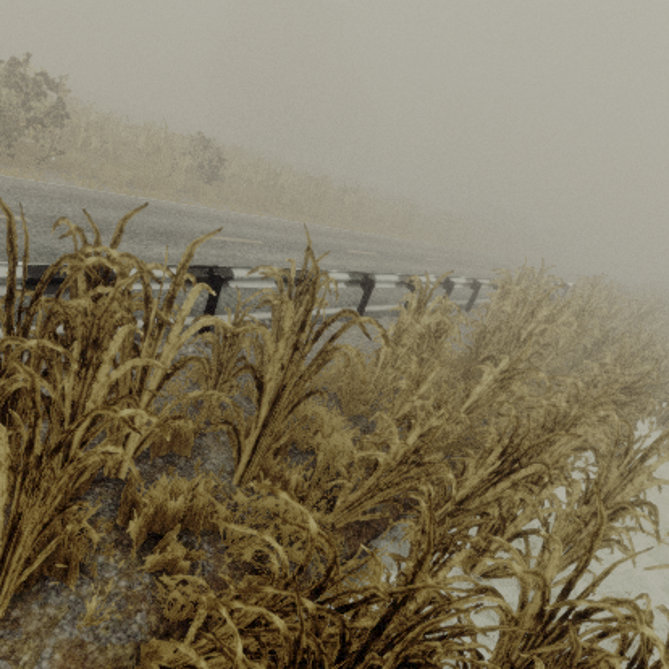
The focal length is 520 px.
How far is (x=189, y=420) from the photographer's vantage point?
387 centimetres

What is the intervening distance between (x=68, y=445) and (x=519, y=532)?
12.2 ft

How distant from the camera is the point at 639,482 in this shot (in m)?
5.54

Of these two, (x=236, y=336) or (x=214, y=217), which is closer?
(x=236, y=336)

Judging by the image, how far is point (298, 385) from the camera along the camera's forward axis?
13.3 feet

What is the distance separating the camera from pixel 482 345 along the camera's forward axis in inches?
340

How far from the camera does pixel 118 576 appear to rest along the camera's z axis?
3067 mm

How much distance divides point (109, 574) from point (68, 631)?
0.43 meters

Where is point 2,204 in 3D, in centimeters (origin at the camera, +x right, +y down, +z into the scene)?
(-159, -62, 235)

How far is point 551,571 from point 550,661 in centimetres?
48

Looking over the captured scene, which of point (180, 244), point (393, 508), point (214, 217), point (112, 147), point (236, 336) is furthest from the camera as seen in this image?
point (112, 147)

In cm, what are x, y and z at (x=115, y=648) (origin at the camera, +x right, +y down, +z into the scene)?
(-123, 176, 270)

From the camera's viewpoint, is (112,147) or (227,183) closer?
(112,147)

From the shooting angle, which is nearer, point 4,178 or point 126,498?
point 126,498

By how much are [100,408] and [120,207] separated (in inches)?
414

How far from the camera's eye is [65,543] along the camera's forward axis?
2.75 m

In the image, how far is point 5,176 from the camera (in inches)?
422

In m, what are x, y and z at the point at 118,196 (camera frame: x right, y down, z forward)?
(-5.51, -3.48, 12.81)

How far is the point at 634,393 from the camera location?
832 cm

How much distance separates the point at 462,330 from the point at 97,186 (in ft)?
34.5

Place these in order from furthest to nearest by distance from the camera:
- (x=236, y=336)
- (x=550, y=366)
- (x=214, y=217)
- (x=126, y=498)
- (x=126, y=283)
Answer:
(x=214, y=217)
(x=550, y=366)
(x=236, y=336)
(x=126, y=498)
(x=126, y=283)
